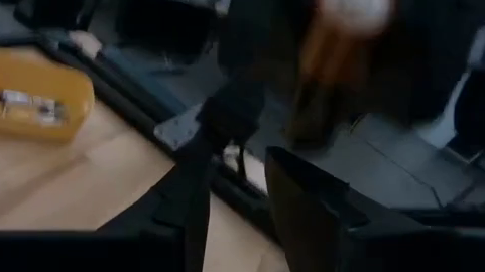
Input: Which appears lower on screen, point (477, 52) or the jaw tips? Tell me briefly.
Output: The jaw tips are lower in the image.
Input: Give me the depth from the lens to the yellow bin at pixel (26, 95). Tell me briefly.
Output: Around 0.464 m.
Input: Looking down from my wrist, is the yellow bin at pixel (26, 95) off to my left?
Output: Yes
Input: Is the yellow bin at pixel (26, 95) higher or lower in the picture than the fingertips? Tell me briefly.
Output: In the picture, the yellow bin at pixel (26, 95) appears higher than the fingertips.
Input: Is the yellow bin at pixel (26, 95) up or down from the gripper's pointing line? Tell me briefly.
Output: Move the gripper down.
